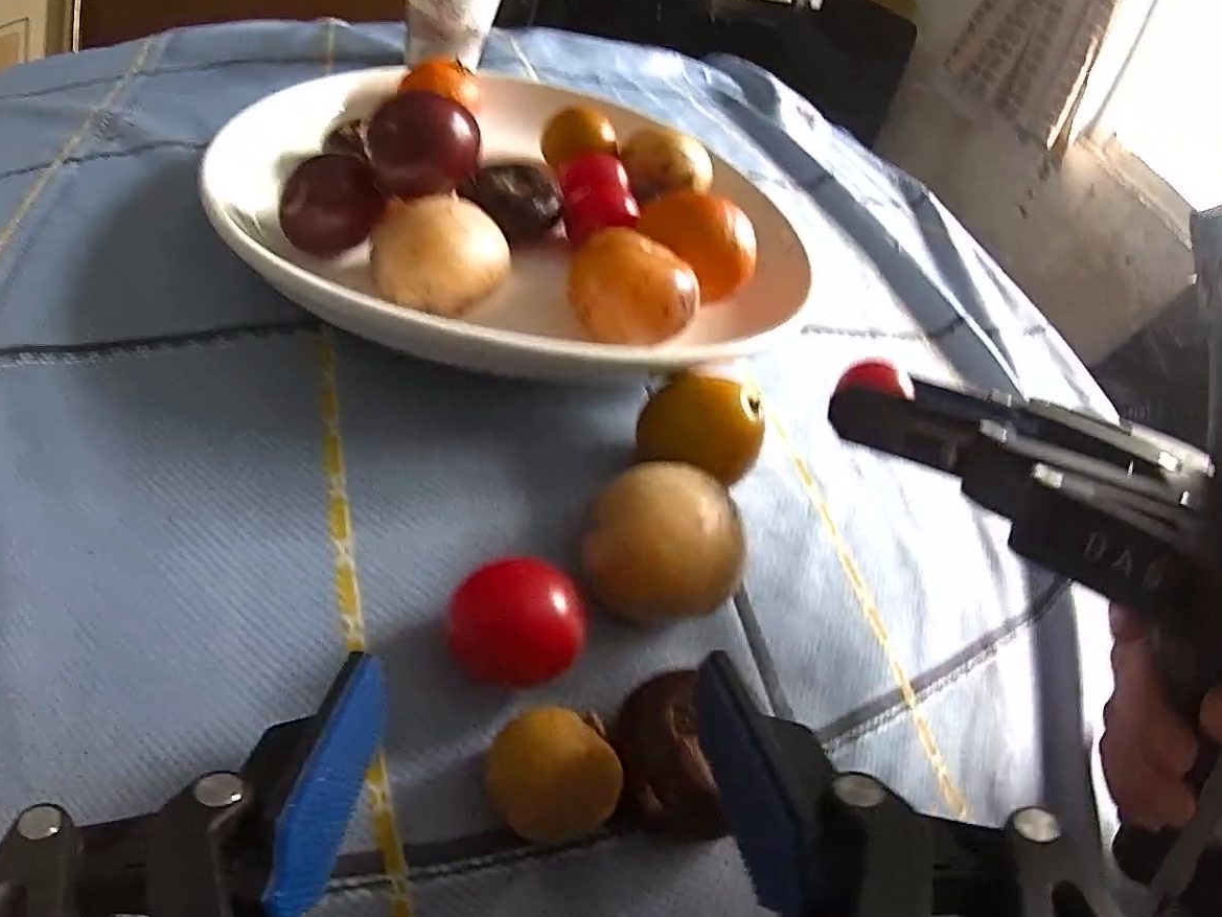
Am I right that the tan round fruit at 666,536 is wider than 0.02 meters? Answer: Yep
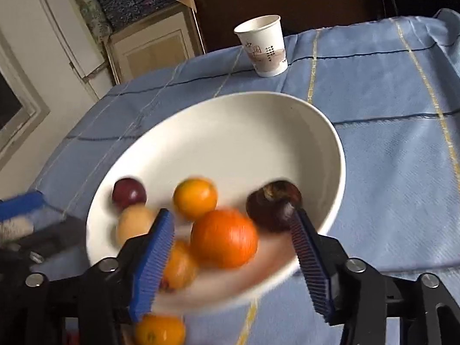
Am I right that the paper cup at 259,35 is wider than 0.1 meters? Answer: Nope
